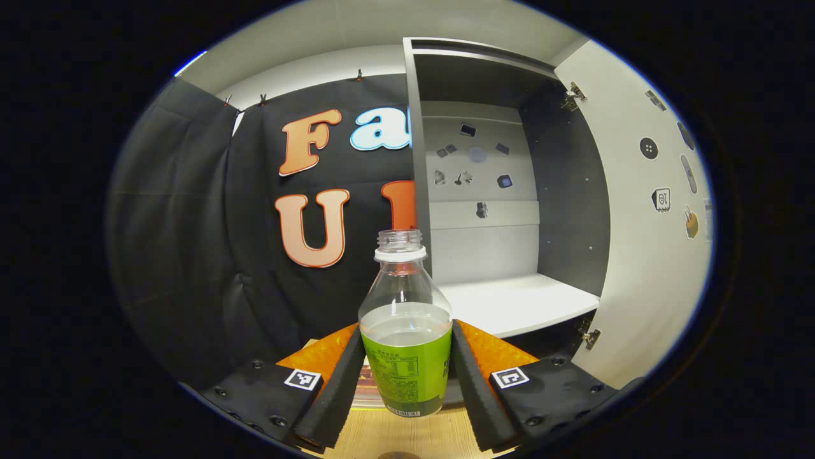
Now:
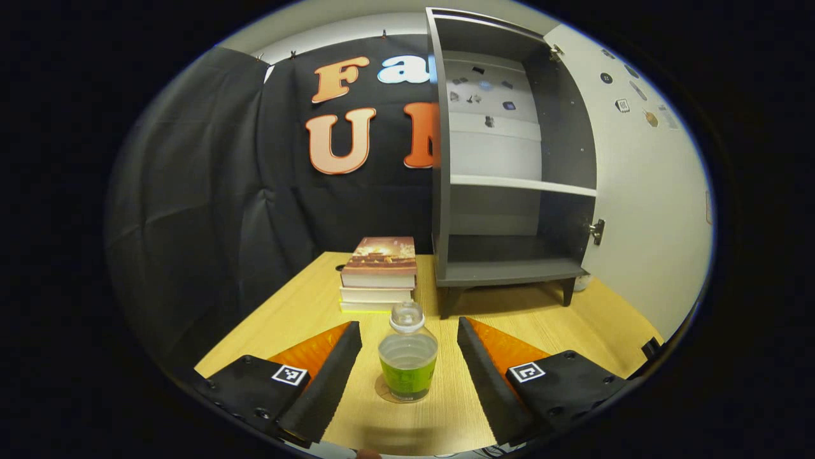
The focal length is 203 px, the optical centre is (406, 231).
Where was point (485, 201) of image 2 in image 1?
hidden
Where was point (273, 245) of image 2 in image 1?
[258, 329]
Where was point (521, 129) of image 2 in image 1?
[518, 213]
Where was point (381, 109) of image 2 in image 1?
[356, 190]
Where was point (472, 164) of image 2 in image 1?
[458, 268]
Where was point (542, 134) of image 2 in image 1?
[540, 214]
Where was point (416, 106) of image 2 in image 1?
[396, 187]
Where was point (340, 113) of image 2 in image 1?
[310, 194]
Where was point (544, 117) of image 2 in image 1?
[544, 193]
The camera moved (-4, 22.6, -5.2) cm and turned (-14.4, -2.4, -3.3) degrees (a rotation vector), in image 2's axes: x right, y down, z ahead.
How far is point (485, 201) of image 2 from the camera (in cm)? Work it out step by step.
In image 1: hidden, so can't triangulate
Estimated depth: about 60.5 cm
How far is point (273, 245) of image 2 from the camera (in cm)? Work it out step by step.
In image 1: (258, 329)
Lens distortion: too large to triangulate
Estimated depth: about 86.4 cm
